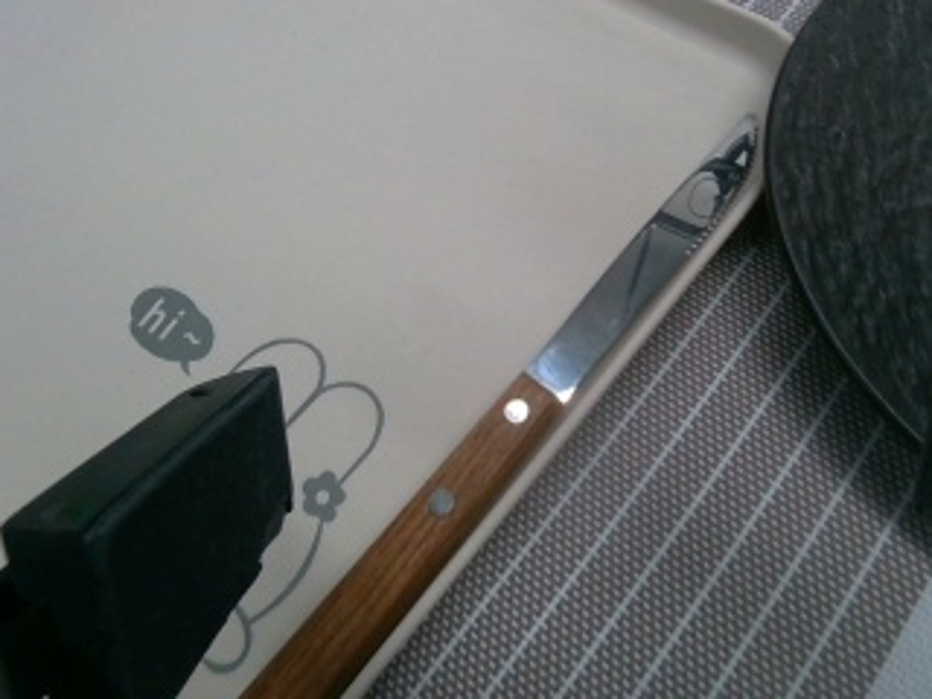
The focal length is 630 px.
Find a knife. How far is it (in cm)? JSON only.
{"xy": [339, 639], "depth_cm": 13.6}
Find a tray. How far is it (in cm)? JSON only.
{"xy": [330, 190], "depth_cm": 19.5}
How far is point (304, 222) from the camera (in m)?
0.191
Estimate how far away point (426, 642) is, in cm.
14.5
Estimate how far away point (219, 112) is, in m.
0.212
